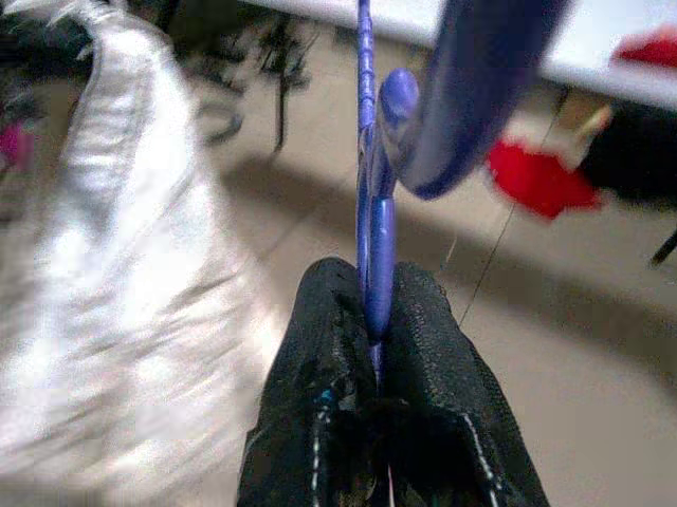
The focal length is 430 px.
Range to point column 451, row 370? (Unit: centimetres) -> Around 6.1 centimetres.
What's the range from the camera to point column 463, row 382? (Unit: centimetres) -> It's 6.0 centimetres away.
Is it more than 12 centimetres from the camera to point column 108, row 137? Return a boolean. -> True
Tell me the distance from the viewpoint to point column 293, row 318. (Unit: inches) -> 2.9 inches from the camera.
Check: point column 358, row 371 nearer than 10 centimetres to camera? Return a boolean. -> True
